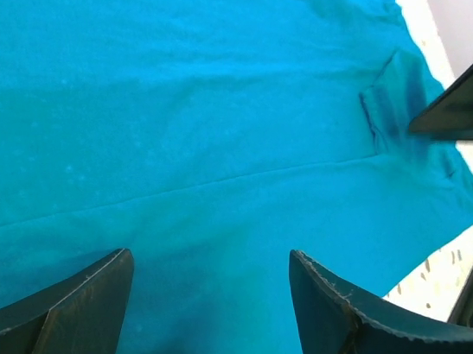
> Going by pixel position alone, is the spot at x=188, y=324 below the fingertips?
yes
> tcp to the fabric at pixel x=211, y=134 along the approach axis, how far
3.2 inches
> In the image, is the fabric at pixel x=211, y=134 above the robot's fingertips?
yes
